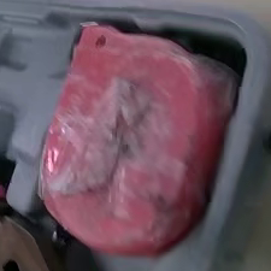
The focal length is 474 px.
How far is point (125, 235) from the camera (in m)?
0.107
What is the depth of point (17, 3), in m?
0.179
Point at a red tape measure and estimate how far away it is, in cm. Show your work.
Pixel: (136, 135)
Opposite edges: (100, 252), (166, 40)
Apparent size = sqrt((166 - 100)^2 + (252 - 40)^2) = 222 px
Real size ≈ 5.3 cm
Depth = focal length * real size / apparent size = 474 * 5.3 / 222 = 11.3 cm
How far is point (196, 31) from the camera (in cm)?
11.2
